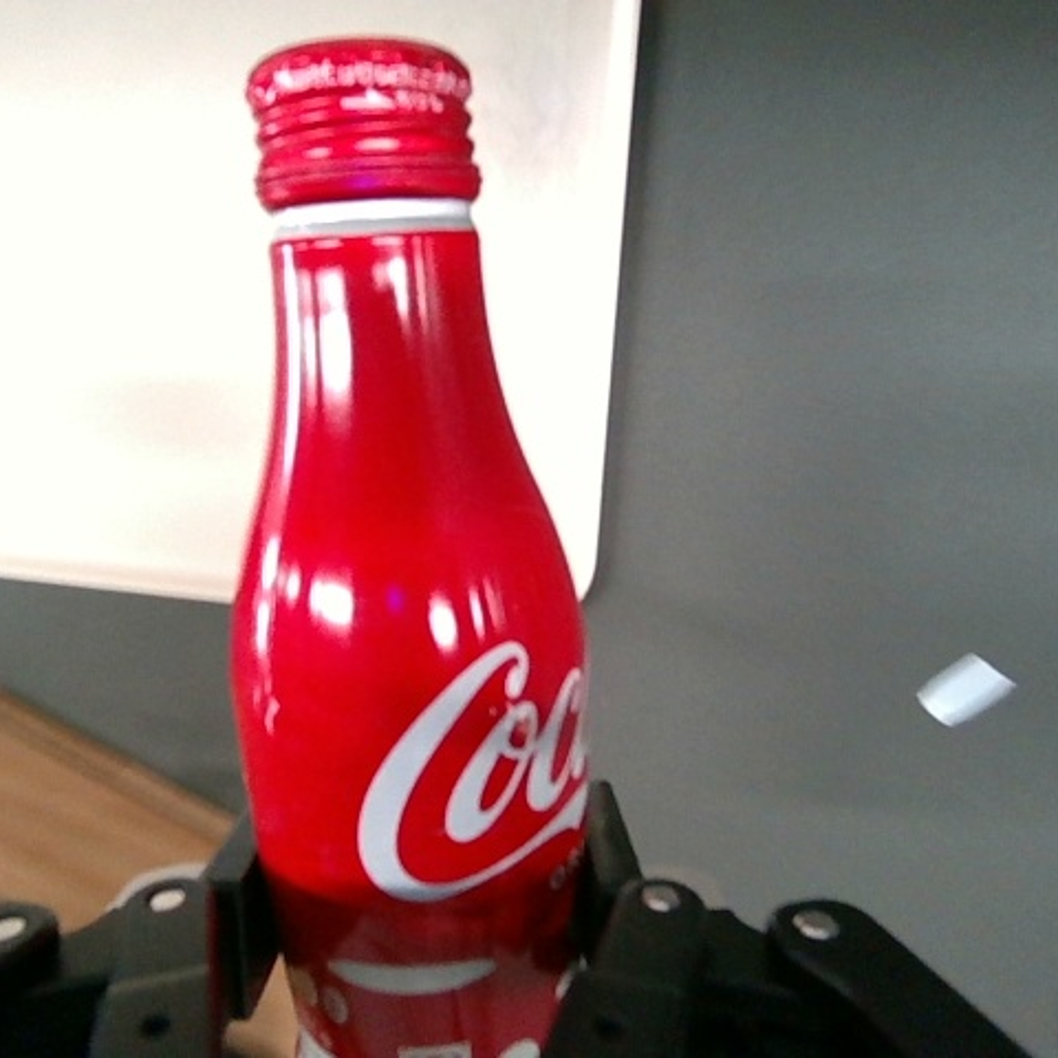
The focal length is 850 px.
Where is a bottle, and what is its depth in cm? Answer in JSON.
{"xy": [408, 649], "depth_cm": 10.1}
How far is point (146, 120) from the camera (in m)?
0.313
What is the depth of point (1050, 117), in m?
0.270
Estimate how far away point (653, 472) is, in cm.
32.2
